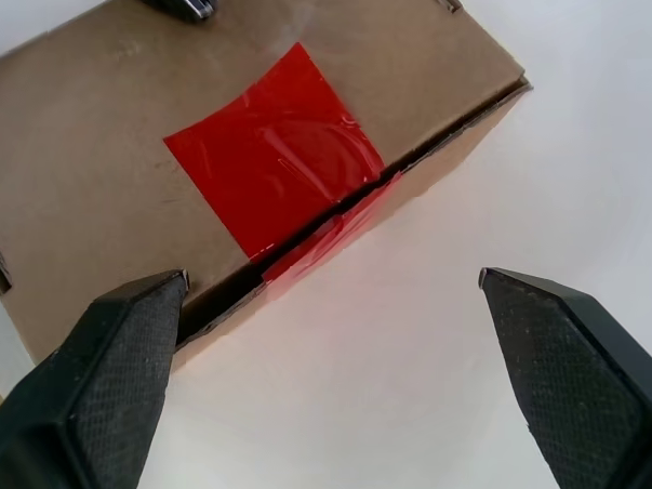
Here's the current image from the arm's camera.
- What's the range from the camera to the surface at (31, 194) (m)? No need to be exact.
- about 0.11 meters
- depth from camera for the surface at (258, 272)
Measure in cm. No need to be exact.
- about 11 centimeters
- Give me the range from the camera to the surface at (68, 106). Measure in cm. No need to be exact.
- about 11 centimeters
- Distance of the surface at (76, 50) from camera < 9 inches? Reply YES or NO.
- YES
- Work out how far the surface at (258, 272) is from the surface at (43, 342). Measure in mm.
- about 51 millimeters
